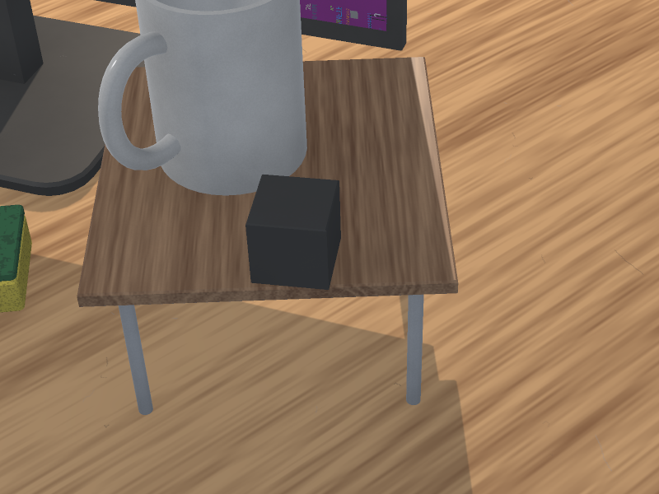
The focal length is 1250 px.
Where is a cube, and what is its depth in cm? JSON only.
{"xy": [294, 231], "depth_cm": 51.3}
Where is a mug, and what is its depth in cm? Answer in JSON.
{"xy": [213, 92], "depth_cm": 54.5}
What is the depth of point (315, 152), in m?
0.61
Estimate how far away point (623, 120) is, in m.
0.78
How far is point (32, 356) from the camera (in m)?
0.64
